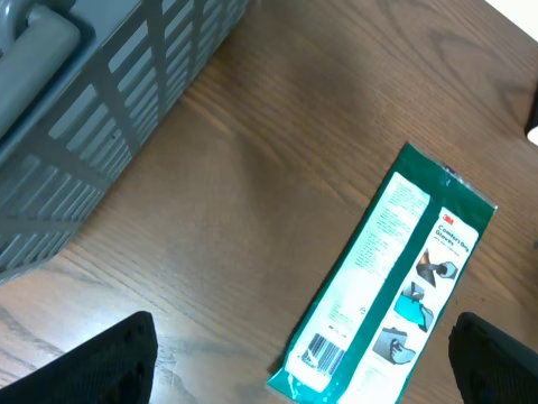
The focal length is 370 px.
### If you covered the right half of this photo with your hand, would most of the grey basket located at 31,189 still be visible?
Yes.

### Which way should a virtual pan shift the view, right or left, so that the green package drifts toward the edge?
Left.

